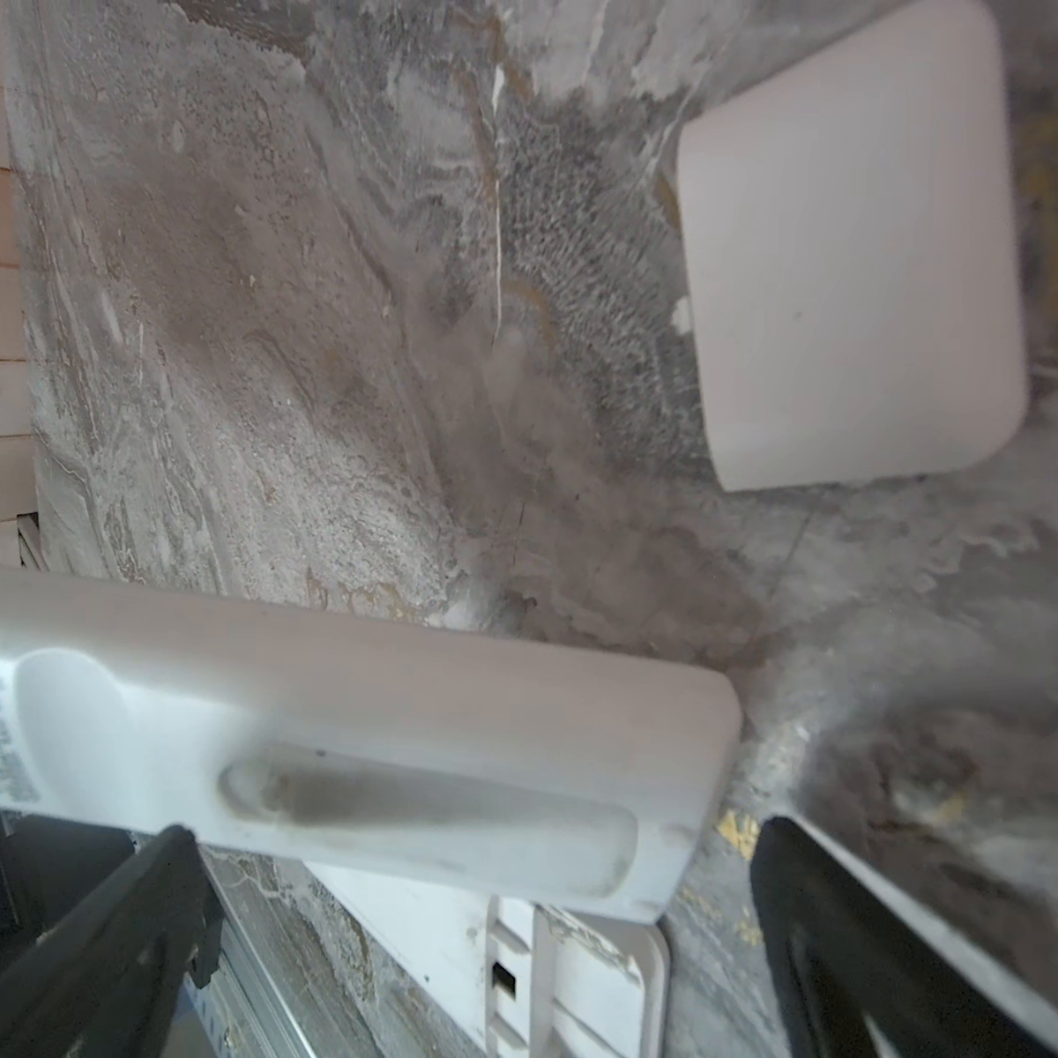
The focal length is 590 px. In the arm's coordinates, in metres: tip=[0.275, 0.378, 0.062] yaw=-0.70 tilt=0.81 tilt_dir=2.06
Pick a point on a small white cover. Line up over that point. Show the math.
Small white cover: at (851, 256)
Where the gripper would land: (465, 856)
Offset right in the picture: about 0.038 m
Offset up in the picture: about 0.084 m
Picture right, in the arm's axes = (cos(yaw), sin(yaw)) = (cos(-0.70), sin(-0.70)) = (0.765, -0.644)
Picture up, in the arm's axes = (-sin(yaw), cos(yaw)) = (0.644, 0.765)
Move = offset right * picture right + offset up * picture up = 0.038 * (0.765, -0.644) + 0.084 * (0.644, 0.765) = (0.083, 0.040) m
Goal = tip + move = (0.275, 0.378) + (0.083, 0.040) = (0.358, 0.418) m
Length of the move = sqrt(0.083^2 + 0.040^2) = 0.092 m
Lined up already (within 0.02 m)? 0.092 >= 0.02, so no
